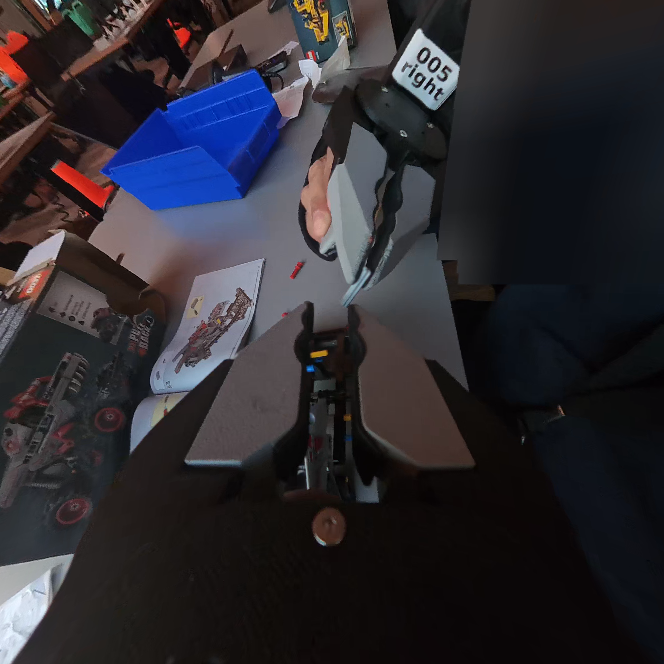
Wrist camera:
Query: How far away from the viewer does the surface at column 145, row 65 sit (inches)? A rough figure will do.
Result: Roughly 122 inches from the viewpoint.
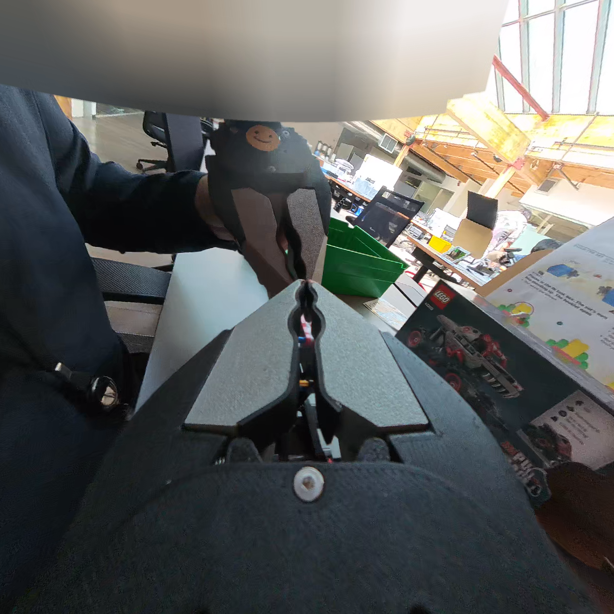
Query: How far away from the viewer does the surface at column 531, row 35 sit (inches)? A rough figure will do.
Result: Roughly 187 inches from the viewpoint.
